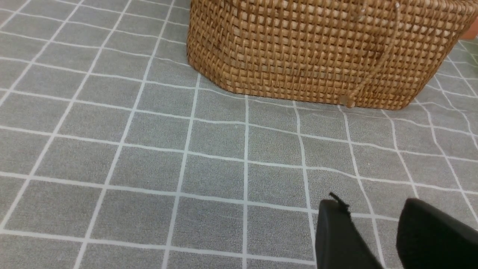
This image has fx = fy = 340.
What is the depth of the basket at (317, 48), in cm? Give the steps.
Physical size ≈ 25.1 cm
Opposite edges: (186, 54), (447, 54)
Size in pixels = 447 − 186 = 261 px
Depth = focal length × physical size / size in pixels = 340 × 25.1 / 261 = 32.7 cm
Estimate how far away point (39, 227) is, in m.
0.206
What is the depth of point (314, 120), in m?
0.326
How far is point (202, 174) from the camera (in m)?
0.257
